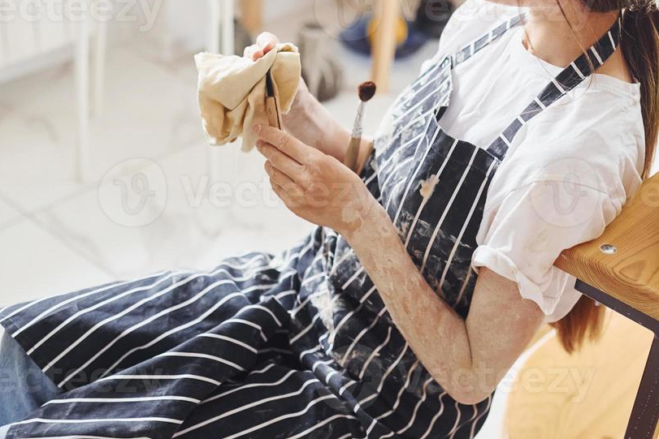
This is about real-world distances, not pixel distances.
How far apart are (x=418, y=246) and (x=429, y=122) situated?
0.15 m

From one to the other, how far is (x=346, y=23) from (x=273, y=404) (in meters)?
2.06

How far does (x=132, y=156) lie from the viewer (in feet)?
8.65

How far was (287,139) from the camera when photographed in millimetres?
1226

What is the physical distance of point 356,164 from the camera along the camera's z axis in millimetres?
1434

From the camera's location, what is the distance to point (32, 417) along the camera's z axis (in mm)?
1258

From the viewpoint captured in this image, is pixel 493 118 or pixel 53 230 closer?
pixel 493 118

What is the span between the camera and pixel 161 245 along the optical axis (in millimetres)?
2355

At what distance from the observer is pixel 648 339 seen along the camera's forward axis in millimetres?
1749

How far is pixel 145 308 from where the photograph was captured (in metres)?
1.39

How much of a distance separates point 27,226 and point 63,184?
6.6 inches

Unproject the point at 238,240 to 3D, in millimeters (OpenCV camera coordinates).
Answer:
(-197, 46, 2394)

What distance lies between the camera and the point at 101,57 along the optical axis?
2.64m

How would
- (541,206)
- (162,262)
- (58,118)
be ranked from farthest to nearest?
(58,118) → (162,262) → (541,206)

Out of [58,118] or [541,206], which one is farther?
[58,118]

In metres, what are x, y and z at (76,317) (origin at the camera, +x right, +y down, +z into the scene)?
(-0.31, 0.12, 1.36)

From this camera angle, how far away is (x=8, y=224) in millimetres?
2397

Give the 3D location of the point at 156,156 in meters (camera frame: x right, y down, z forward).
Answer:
(-0.41, -0.15, 2.64)

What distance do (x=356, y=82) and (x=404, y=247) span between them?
1.81 m

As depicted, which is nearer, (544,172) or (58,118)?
(544,172)

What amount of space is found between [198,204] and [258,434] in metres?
1.27

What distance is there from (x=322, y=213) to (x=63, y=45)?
1.77 metres

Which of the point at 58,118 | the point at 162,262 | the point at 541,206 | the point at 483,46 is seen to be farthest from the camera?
the point at 58,118
